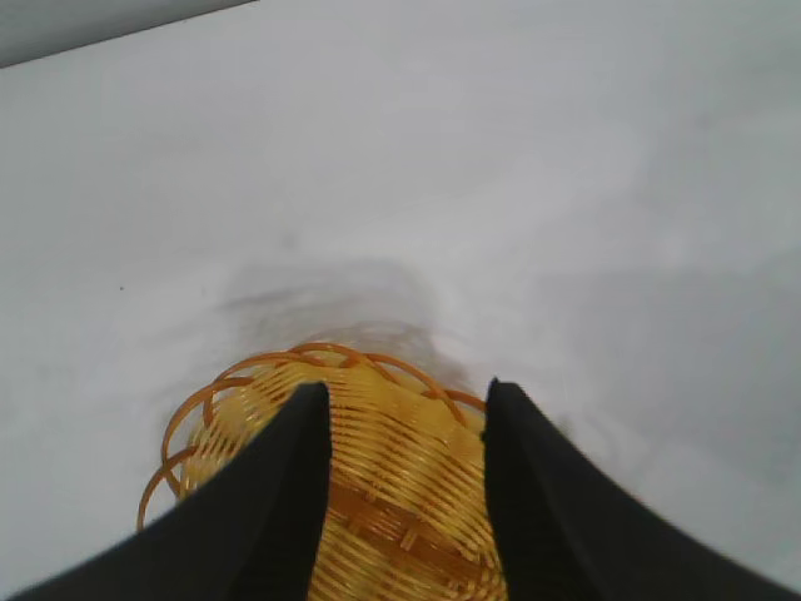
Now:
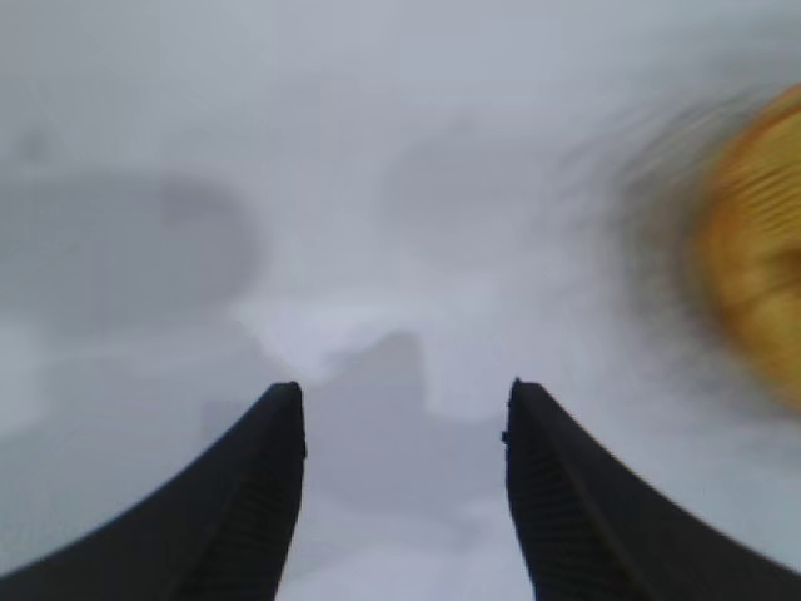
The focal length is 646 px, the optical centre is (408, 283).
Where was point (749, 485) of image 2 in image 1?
out of view
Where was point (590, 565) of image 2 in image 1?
on the gripper
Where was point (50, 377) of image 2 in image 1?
out of view
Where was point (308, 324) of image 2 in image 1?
out of view
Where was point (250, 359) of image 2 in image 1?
out of view
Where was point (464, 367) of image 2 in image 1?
out of view
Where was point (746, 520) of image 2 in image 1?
out of view
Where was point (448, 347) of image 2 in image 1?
out of view
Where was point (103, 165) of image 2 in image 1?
out of view
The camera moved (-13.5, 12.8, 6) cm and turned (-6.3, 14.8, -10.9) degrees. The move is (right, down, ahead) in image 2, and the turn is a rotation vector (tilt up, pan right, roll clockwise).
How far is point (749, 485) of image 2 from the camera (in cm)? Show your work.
In image 1: out of view, so can't triangulate
Estimated depth ~ 20.7 cm
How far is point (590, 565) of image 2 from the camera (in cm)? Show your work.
In image 1: it moves with the camera, so can't triangulate
Estimated depth ~ 7.8 cm
